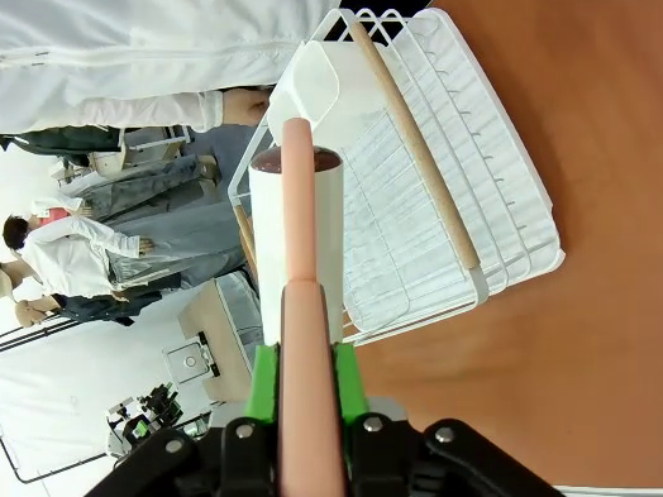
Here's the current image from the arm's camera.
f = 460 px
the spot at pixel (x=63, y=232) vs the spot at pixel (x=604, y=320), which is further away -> The spot at pixel (x=63, y=232).
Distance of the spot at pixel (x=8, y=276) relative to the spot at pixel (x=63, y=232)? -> 336 mm.
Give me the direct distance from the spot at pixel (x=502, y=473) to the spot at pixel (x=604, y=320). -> 394 mm.
